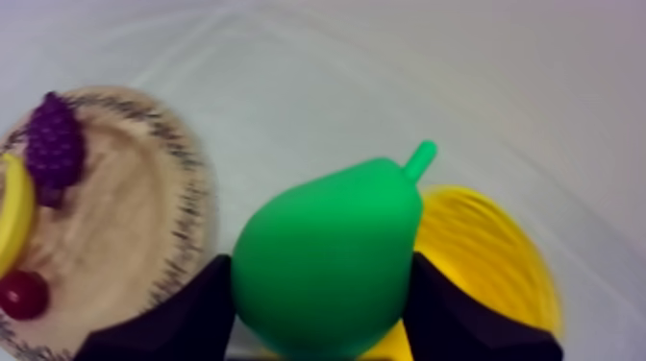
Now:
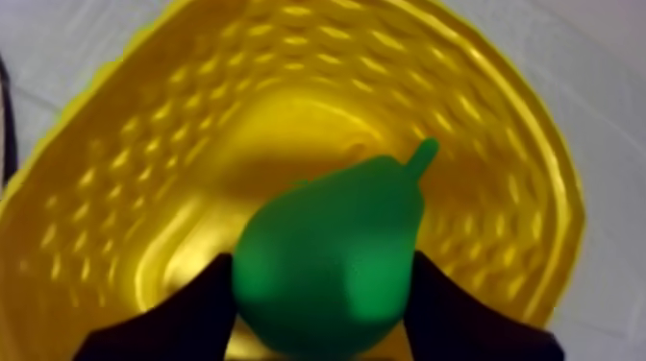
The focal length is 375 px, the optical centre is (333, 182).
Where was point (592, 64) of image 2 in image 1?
[596, 238]
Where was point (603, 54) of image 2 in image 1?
[605, 229]
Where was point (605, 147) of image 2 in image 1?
[593, 296]
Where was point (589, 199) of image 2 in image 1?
[576, 329]
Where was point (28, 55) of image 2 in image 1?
[224, 158]
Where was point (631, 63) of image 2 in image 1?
[626, 235]
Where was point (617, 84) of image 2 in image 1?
[611, 251]
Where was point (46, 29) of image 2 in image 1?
[241, 143]
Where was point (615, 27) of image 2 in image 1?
[620, 208]
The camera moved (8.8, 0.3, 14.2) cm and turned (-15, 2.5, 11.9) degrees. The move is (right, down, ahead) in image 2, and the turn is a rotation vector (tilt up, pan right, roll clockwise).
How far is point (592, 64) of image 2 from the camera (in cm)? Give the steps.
Match in image 1: (596, 238)
Lens distortion: too large to triangulate
Depth by eye ≈ 26.7 cm
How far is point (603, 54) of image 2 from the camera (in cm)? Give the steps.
Match in image 1: (605, 229)
Lens distortion: too large to triangulate
Depth by eye ≈ 27.3 cm
